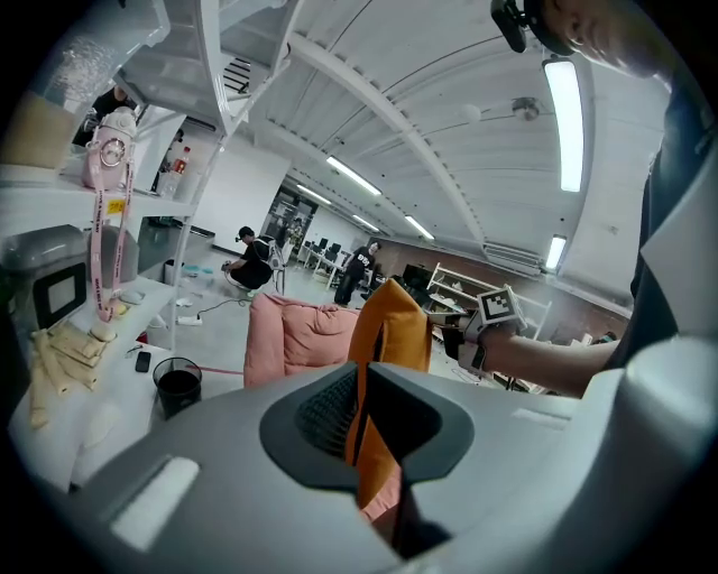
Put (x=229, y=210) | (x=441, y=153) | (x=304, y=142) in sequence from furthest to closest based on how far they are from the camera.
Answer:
(x=229, y=210) > (x=304, y=142) > (x=441, y=153)

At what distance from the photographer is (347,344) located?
0.691 m

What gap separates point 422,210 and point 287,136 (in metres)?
3.423

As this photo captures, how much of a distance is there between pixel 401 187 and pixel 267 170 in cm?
322.4

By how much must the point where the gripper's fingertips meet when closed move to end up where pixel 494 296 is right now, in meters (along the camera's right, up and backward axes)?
(0.232, 0.023, -0.154)

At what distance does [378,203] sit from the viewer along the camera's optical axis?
4573 mm

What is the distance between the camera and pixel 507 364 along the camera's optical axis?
21.2 cm

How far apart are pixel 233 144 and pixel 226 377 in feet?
15.400

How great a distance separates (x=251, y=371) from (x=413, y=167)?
3.241m

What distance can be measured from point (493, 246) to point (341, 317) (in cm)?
452.4

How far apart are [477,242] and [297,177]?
516.4 cm

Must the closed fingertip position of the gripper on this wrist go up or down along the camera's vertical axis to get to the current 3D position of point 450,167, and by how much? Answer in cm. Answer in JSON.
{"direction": "up", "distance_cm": 172.7}

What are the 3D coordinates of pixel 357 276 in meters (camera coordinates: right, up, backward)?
(-0.103, 0.070, -3.349)

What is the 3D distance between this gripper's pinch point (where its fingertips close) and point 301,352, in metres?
0.534

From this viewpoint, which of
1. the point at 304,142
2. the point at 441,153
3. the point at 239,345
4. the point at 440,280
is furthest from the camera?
the point at 440,280

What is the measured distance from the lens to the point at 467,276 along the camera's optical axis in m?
4.350

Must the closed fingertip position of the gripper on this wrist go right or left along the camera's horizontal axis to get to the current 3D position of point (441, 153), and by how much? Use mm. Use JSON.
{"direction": "right", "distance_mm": 1077}

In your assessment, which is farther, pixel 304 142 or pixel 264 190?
pixel 264 190

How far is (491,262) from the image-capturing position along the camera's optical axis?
4.025 m

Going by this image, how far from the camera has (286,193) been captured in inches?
168.84

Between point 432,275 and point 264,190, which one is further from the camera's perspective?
point 432,275

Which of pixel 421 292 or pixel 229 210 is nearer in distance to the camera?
pixel 229 210

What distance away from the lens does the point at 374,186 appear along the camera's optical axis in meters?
2.981

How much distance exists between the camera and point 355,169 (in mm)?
3325

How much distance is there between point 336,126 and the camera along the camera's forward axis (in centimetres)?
209.4

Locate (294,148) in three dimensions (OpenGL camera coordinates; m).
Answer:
(-1.484, 2.871, -3.004)

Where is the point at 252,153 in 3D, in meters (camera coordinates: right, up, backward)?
(-2.600, 3.019, -3.041)
